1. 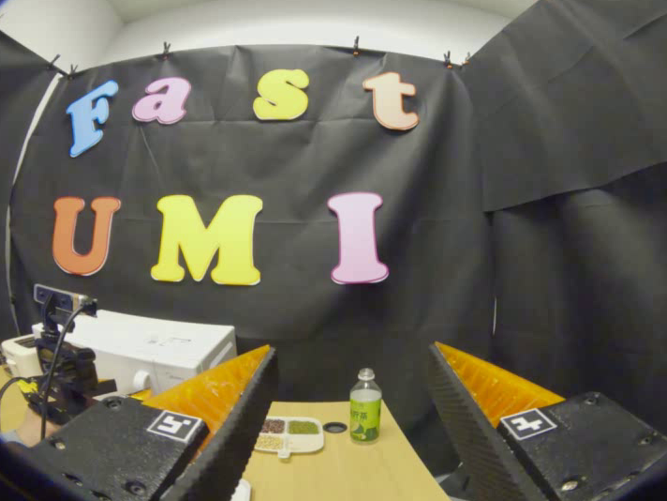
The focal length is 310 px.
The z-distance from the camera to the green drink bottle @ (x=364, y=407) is 19.4 in.
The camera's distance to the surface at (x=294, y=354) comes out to 30.0 in.
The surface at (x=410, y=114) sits 33.5 in from the camera.
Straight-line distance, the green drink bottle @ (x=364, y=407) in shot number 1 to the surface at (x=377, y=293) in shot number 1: 14.5 in.
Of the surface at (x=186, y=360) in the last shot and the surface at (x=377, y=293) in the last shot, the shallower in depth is the surface at (x=186, y=360) in the last shot.
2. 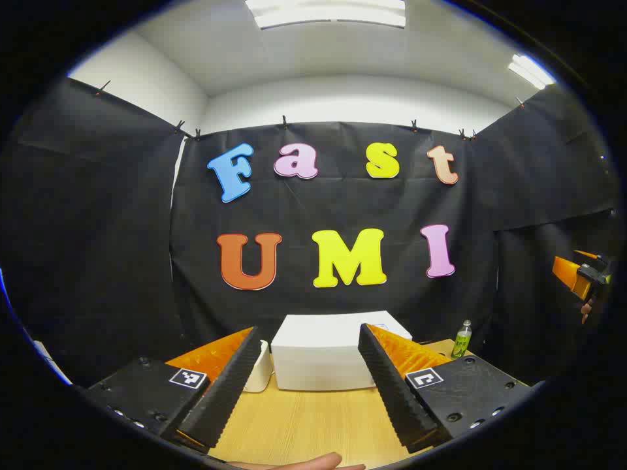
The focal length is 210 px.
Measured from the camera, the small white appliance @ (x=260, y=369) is 19.2 in away.
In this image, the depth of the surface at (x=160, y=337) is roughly 26.1 in.
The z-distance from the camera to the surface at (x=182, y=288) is 33.5 in.
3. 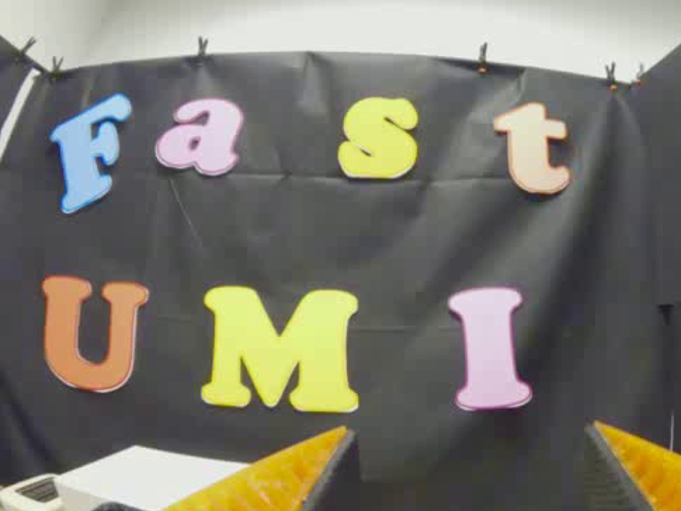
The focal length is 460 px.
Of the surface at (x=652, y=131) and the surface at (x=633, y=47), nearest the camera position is the surface at (x=652, y=131).
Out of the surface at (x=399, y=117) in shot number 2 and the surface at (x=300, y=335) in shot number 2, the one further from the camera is the surface at (x=399, y=117) in shot number 2.
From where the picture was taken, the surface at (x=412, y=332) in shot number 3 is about 34.5 in away.
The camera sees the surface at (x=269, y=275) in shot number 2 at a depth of 35.5 in.
